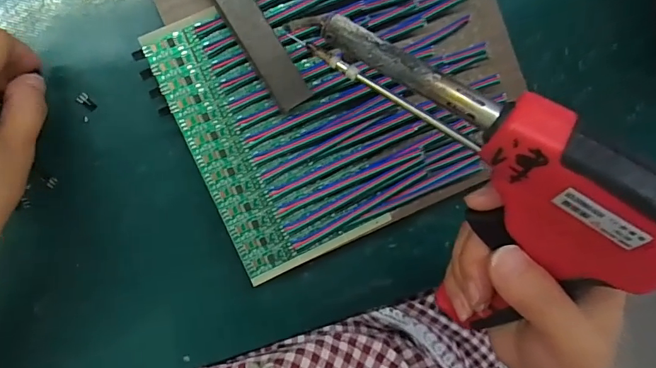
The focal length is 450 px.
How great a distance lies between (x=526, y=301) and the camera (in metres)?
0.221

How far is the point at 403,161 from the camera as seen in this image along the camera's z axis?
0.964 feet

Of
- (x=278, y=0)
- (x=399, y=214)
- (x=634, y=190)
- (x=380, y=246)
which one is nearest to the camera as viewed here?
(x=634, y=190)

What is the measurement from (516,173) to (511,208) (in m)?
0.023

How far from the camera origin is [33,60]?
0.235 m

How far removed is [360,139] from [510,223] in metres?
0.103

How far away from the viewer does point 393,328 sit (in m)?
0.388

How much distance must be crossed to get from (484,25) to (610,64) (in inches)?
5.13

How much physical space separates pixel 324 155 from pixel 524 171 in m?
0.122

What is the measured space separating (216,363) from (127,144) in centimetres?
16.5

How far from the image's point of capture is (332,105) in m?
0.281

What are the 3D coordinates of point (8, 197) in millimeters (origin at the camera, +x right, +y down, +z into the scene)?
(-158, 7, 206)

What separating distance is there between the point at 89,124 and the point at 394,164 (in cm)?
19.9

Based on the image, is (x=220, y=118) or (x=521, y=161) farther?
(x=220, y=118)

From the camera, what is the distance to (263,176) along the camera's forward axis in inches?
10.92

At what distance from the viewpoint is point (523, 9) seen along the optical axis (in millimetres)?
353

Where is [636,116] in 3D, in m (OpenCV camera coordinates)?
(0.227, -0.052, 0.370)

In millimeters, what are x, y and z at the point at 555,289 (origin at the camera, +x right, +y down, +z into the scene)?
(100, 46, 221)

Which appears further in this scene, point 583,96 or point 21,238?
point 583,96

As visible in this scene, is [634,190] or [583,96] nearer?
[634,190]

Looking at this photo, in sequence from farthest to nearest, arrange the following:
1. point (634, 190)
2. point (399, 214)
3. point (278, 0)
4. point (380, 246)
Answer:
point (380, 246)
point (399, 214)
point (278, 0)
point (634, 190)

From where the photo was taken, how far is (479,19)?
0.302 m

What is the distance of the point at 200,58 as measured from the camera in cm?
25.9
